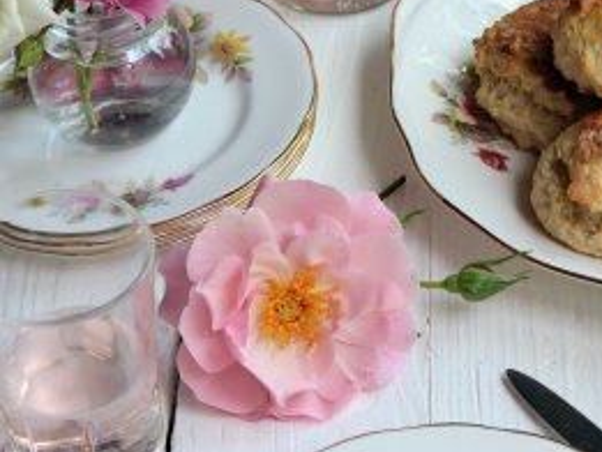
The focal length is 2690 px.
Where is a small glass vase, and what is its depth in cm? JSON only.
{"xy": [114, 74], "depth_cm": 97.8}
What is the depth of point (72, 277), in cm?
88.3
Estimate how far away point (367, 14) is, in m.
1.066
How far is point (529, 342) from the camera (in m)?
0.919
